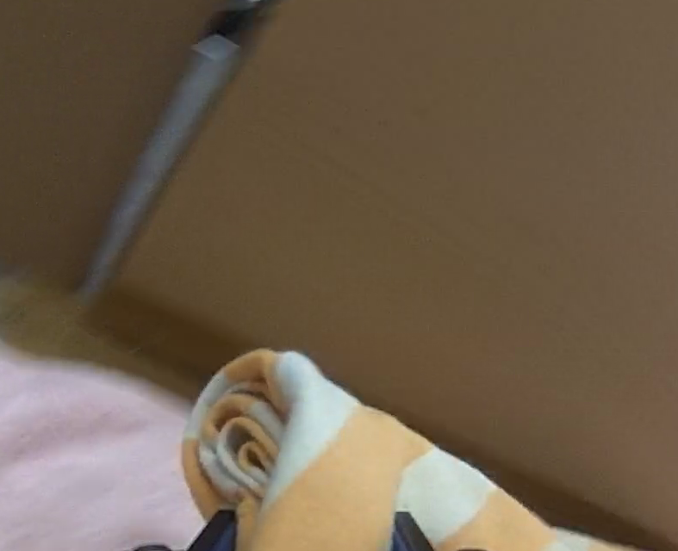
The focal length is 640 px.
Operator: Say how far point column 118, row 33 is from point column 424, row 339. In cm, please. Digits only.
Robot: 20.7
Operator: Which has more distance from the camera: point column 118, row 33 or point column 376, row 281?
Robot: point column 376, row 281
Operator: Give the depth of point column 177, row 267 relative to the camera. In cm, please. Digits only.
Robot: 28.8
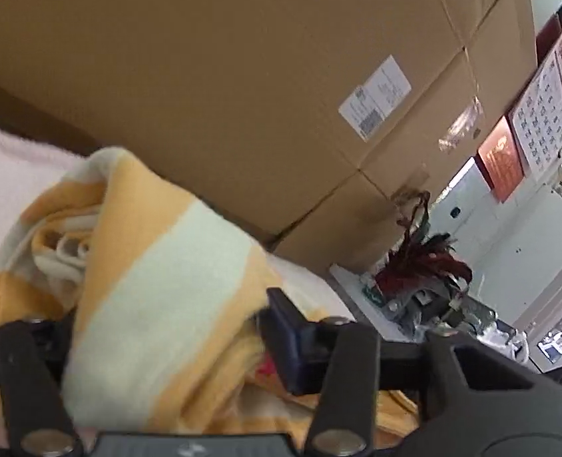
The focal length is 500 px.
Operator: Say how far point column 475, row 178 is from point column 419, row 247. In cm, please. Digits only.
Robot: 31.4
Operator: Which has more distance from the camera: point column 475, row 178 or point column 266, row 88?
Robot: point column 475, row 178
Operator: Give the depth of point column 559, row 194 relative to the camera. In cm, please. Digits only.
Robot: 126.1
